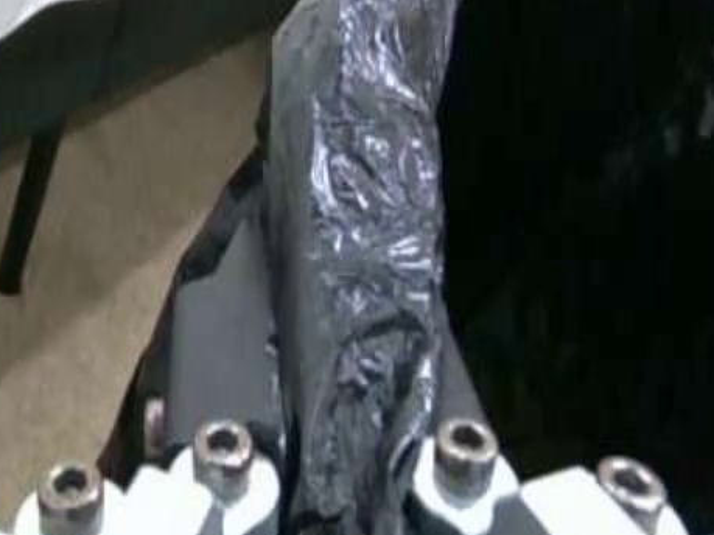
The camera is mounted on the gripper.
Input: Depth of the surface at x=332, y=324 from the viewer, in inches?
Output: From where the picture was taken, the surface at x=332, y=324 is about 3.9 inches away.
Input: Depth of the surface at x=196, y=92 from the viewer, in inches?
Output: From where the picture was taken, the surface at x=196, y=92 is about 42.9 inches away.
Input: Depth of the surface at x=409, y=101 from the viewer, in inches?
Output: From where the picture was taken, the surface at x=409, y=101 is about 4.6 inches away.
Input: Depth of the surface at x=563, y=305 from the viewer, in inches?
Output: From where the picture was taken, the surface at x=563, y=305 is about 9.1 inches away.
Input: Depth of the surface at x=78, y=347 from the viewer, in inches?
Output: From where the picture was taken, the surface at x=78, y=347 is about 27.6 inches away.
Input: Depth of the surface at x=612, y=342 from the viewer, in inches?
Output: From where the picture was taken, the surface at x=612, y=342 is about 9.1 inches away.
